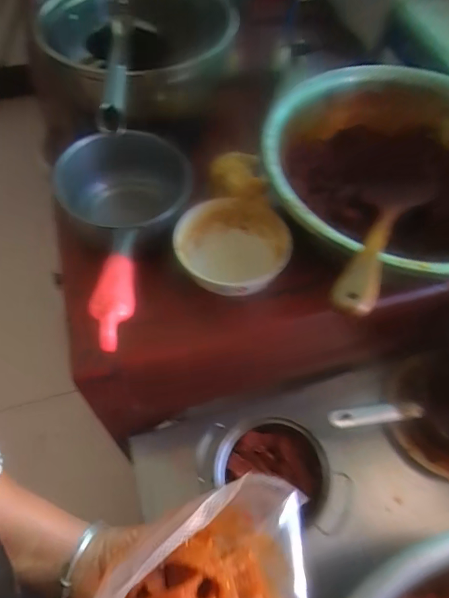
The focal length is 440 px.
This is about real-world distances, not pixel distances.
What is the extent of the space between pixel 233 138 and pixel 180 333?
412 mm

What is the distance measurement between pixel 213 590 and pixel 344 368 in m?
0.55

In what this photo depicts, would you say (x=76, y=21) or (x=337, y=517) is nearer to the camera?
(x=337, y=517)

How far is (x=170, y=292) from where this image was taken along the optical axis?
563 millimetres

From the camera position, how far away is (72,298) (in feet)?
1.80

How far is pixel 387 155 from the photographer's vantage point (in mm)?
630

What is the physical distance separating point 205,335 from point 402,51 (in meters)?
0.71

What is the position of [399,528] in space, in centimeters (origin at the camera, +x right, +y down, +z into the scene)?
(26.0, 34.1, 65.2)

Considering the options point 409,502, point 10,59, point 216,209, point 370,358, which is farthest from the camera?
point 10,59

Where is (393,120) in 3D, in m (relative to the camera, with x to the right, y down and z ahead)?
(0.235, -0.248, 0.608)

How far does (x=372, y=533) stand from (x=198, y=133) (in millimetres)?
658

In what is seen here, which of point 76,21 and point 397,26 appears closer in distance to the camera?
point 76,21

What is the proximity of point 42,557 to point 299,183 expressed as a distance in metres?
0.50

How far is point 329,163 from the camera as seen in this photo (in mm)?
641

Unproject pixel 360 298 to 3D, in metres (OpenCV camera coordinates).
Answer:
(0.104, -0.001, 0.337)

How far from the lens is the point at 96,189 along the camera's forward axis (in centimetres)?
61.8

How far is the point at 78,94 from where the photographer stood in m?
0.60

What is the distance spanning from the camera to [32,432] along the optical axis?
51.85 inches

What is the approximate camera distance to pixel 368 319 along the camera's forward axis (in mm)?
595

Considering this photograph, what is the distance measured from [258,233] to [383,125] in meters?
0.25

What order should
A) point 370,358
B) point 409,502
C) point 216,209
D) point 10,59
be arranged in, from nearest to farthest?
point 216,209
point 409,502
point 370,358
point 10,59

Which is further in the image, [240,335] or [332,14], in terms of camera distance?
[332,14]

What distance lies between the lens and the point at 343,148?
0.64 meters
